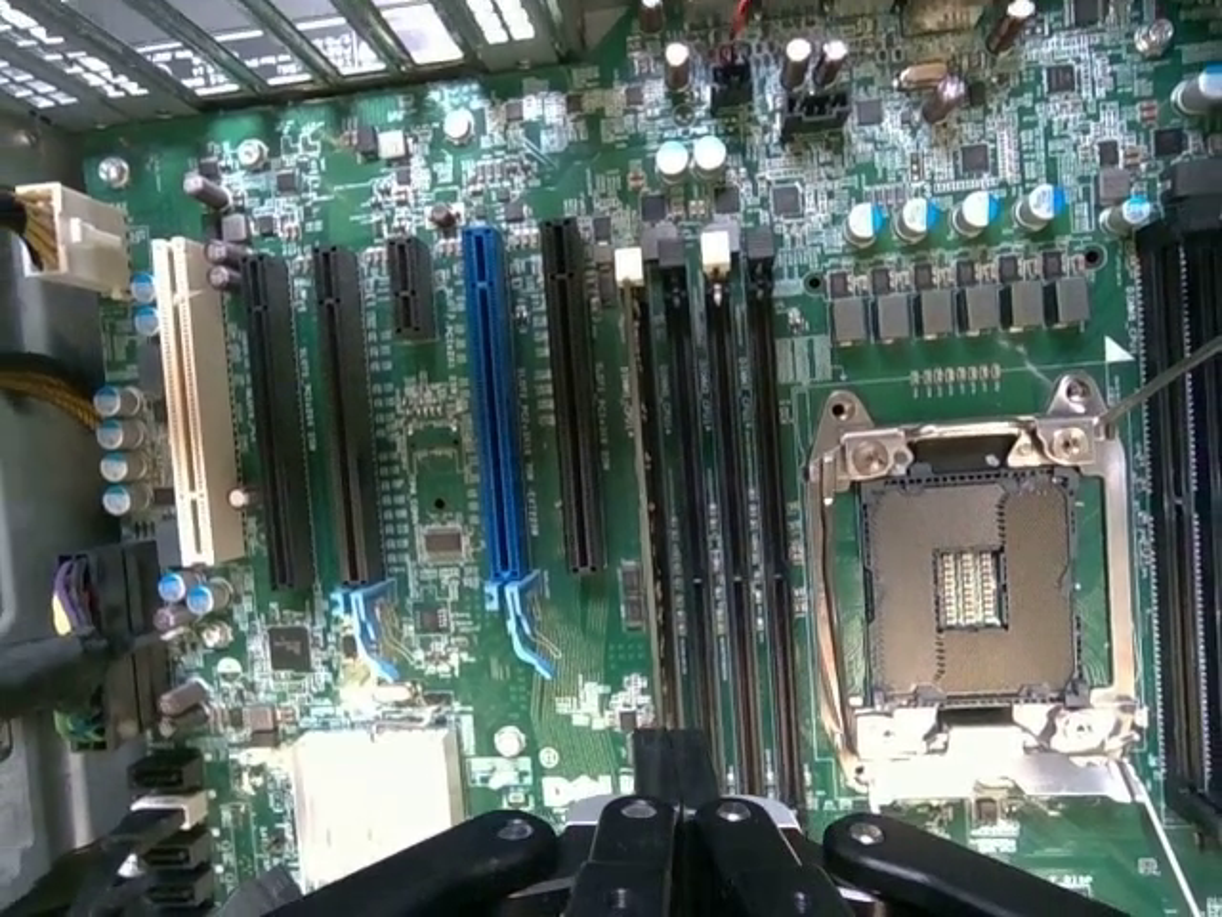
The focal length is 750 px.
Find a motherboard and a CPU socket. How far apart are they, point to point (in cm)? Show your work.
Motherboard: at (575, 115), depth ≈ 19.6 cm
CPU socket: at (965, 575), depth ≈ 18.8 cm
Offset across the image ≈ 15.5 cm
Depth offset = 19.6 − 18.8 = 0.8 cm
Distance = √(offset across the image² + depth offset²) = √(15.5² + 0.8²) = 15.5 cm
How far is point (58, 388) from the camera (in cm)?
20.1
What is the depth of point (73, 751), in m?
0.19
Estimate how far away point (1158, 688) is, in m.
0.18
